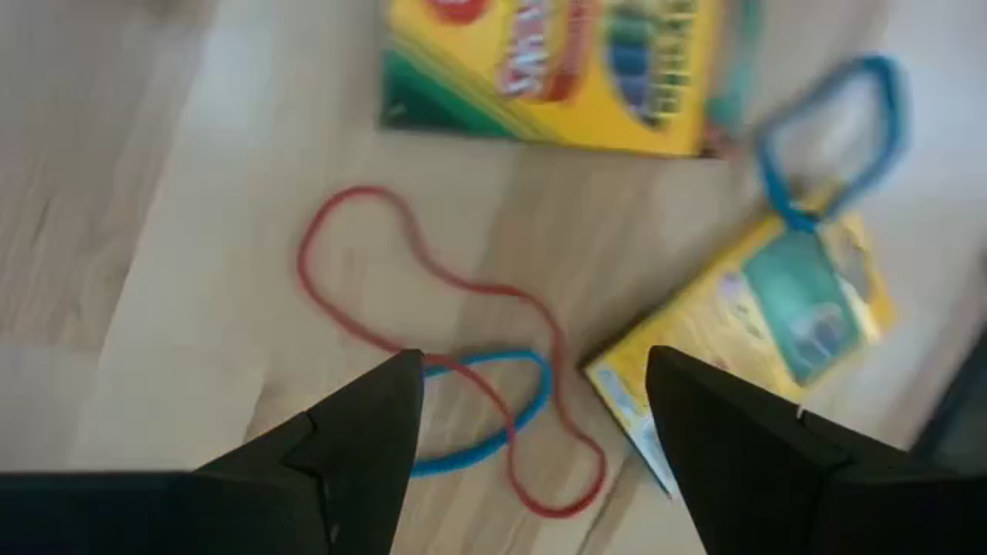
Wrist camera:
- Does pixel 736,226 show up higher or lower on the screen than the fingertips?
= higher
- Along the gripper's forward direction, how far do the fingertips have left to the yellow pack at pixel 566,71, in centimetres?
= 5.5
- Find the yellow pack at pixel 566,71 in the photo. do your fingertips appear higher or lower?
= lower
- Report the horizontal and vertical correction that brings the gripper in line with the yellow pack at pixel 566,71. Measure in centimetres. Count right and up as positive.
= +0.9, +6.3
